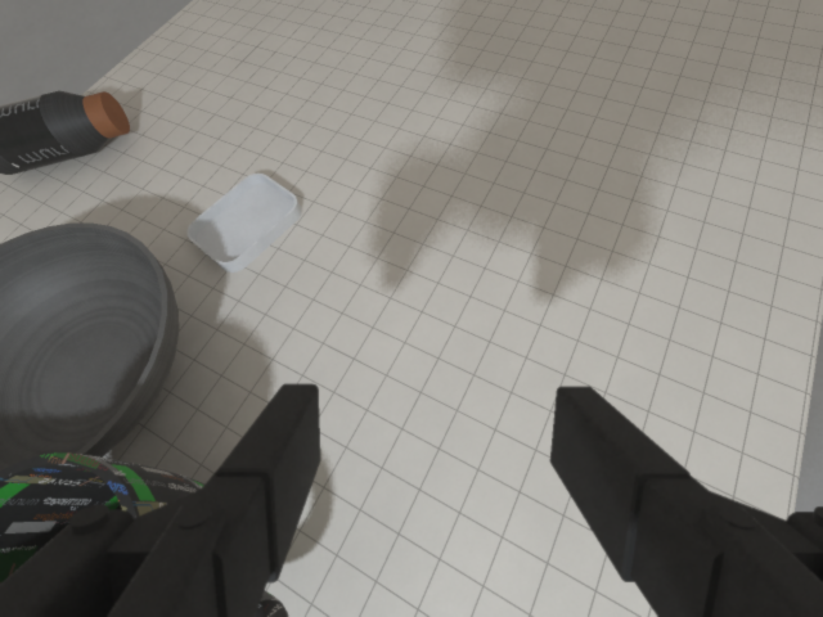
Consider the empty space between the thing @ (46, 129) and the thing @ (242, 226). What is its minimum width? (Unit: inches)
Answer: 4.4
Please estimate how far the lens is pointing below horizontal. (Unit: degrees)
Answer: 64
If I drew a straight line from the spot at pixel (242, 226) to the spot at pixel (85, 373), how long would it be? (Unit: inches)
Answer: 5.0
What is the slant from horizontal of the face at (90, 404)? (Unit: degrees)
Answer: 0
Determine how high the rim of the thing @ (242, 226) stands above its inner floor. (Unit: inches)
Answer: 0.3
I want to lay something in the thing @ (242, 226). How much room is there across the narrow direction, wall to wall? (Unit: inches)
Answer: 1.8
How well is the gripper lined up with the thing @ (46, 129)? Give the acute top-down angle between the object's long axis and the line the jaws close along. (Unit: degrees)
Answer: 15
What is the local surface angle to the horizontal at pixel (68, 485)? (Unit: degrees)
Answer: 87
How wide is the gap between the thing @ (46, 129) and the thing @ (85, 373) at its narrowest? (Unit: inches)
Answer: 4.3
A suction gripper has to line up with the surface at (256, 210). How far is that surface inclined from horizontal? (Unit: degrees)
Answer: 0
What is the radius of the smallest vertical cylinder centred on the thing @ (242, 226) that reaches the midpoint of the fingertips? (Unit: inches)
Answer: 7.9
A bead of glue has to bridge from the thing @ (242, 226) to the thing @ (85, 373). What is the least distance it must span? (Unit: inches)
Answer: 1.3
